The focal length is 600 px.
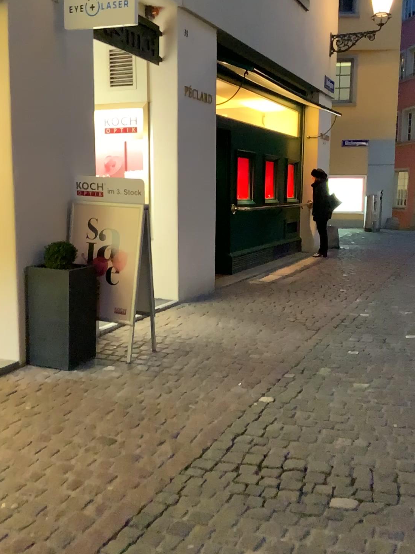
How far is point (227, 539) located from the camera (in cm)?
223

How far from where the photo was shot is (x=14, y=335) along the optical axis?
4.27 metres

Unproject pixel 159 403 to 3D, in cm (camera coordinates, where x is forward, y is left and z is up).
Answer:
(363, 29, -76)

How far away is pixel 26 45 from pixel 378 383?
131 inches

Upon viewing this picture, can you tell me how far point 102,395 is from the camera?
12.3ft

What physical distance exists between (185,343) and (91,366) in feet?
2.93

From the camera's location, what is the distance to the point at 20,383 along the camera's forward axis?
3903 millimetres

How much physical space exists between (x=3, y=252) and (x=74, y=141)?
100 cm

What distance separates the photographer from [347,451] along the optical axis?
2930 millimetres

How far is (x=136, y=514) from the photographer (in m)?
2.44

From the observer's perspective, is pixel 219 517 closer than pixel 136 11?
Yes

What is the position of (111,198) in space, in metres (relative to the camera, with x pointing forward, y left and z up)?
(4.57, 0.73, 0.59)

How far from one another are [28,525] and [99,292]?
7.67 feet

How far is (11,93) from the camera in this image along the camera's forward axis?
4.00 m

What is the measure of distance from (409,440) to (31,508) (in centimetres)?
181

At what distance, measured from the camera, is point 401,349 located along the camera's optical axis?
4.62m

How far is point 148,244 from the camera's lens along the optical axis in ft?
15.0

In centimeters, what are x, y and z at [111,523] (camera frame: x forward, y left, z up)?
(238, 38, -96)

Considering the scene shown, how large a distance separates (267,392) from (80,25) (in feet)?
9.44

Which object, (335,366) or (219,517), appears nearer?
(219,517)
